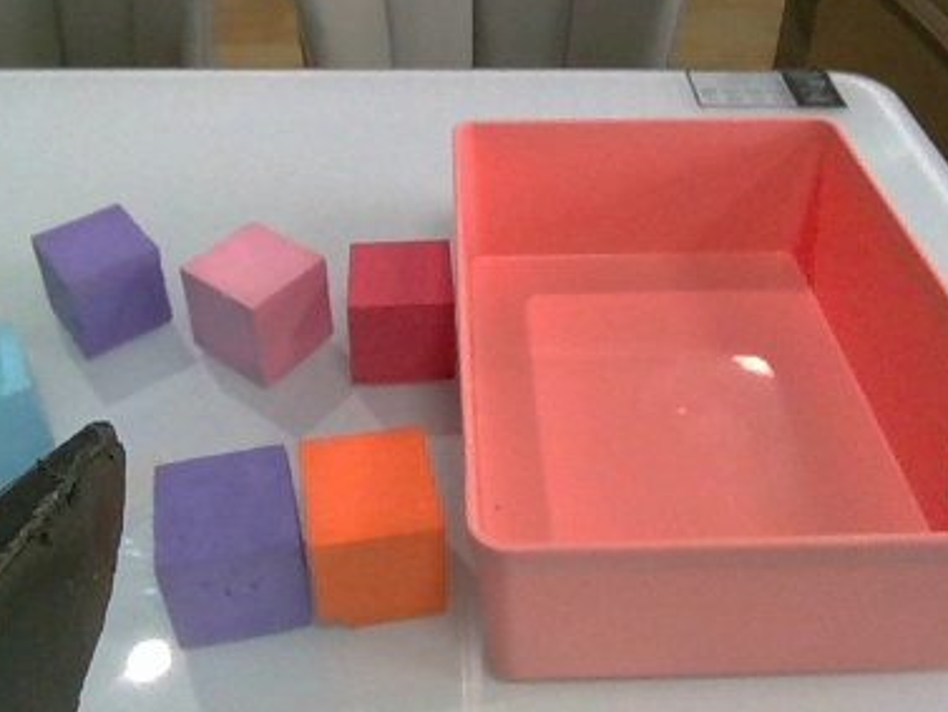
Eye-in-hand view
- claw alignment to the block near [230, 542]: 103mm left, then 253mm down
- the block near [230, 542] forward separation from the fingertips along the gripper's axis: 218mm
